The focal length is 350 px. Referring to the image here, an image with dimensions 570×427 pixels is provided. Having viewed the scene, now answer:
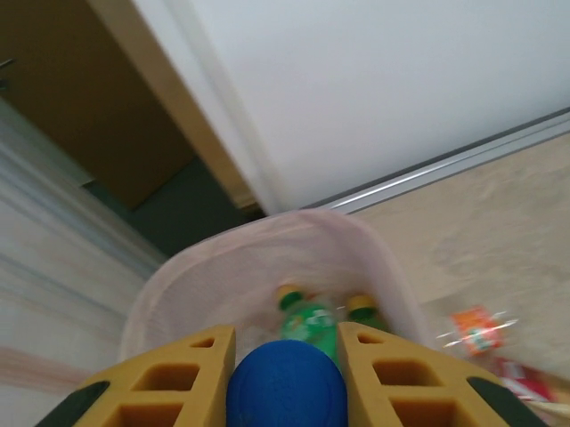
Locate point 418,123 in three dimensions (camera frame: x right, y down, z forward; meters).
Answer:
(0.264, -0.170, 0.666)

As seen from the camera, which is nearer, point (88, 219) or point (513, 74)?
point (88, 219)

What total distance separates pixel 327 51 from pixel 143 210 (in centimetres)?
176.3

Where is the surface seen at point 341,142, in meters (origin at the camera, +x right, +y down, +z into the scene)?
(0.116, -0.132, 0.671)

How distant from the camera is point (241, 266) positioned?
0.37 m

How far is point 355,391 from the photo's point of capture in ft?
0.20

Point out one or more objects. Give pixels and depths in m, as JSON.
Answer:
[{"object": "bin", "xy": [267, 236], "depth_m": 0.339}]

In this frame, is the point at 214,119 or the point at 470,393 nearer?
the point at 470,393

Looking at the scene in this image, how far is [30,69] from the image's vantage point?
55.87 inches

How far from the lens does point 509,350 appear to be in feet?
1.51

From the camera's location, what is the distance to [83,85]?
1.52 meters

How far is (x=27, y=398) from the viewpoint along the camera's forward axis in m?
0.38

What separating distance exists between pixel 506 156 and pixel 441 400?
2.315ft

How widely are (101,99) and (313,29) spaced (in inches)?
55.95

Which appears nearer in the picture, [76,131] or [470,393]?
[470,393]

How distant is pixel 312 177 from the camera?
2.391 feet

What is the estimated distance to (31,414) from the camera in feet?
1.25

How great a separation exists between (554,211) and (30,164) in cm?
78.6
